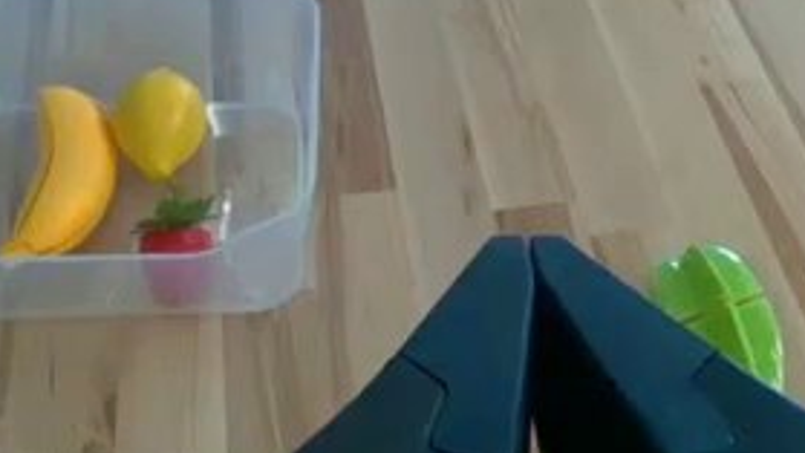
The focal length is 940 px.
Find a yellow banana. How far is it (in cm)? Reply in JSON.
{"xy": [73, 180], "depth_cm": 42.2}
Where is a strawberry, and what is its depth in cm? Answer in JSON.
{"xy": [177, 232], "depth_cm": 42.6}
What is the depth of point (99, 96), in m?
0.48
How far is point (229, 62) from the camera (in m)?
0.49
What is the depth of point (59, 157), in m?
0.43
